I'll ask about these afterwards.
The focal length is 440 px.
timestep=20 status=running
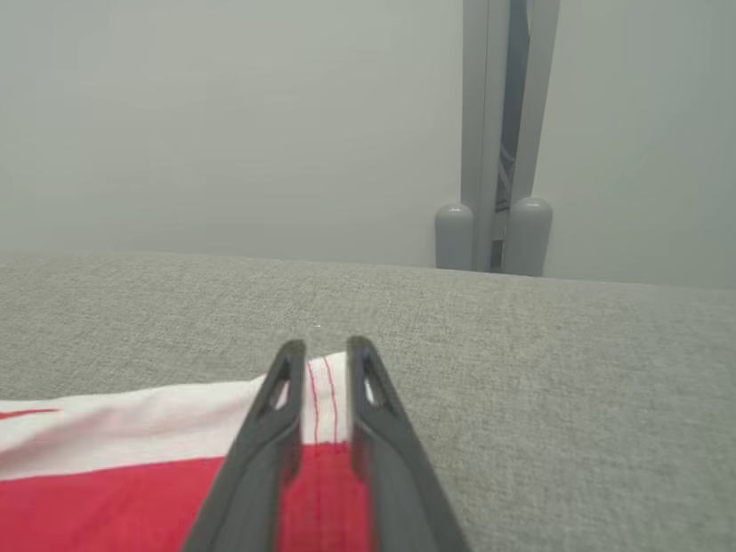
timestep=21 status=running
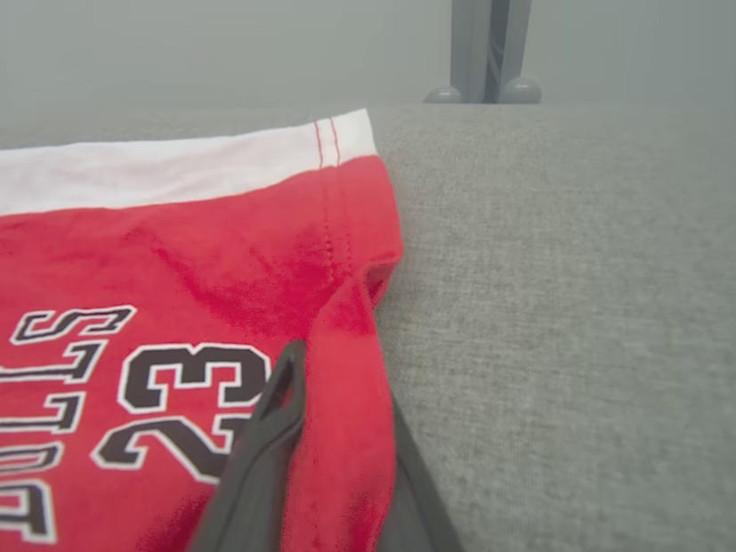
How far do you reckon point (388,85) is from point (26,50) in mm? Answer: 492 millimetres
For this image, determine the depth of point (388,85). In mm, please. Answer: 495 millimetres
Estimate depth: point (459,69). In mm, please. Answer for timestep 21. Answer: 466 millimetres
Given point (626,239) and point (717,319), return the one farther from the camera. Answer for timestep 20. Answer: point (626,239)
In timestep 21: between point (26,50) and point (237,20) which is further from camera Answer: point (26,50)
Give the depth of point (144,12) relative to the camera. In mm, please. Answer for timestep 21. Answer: 489 millimetres
